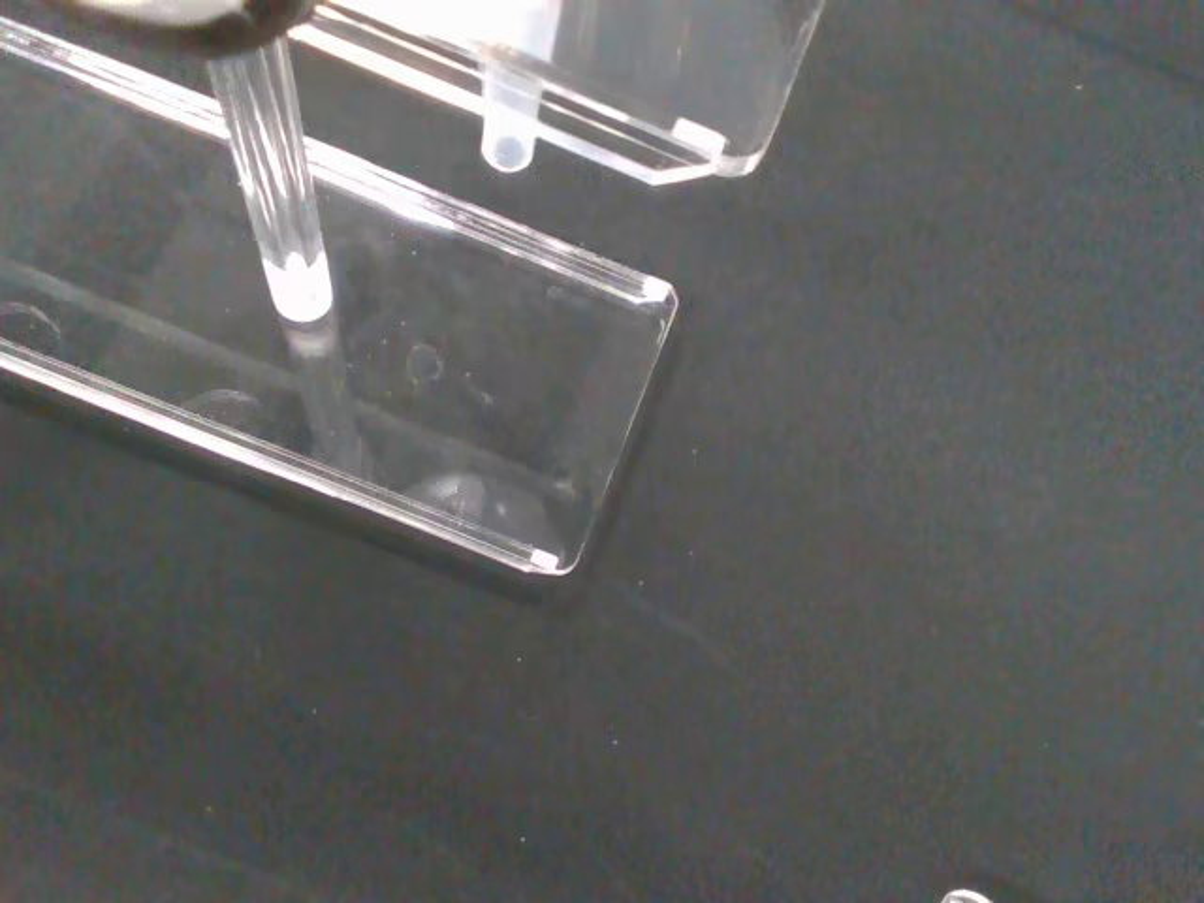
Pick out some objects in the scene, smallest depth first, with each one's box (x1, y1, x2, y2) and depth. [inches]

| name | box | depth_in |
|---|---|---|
| clear plastic tray | [293, 0, 824, 184] | 6.0 |
| clear plastic tray | [0, 19, 677, 574] | 13.0 |

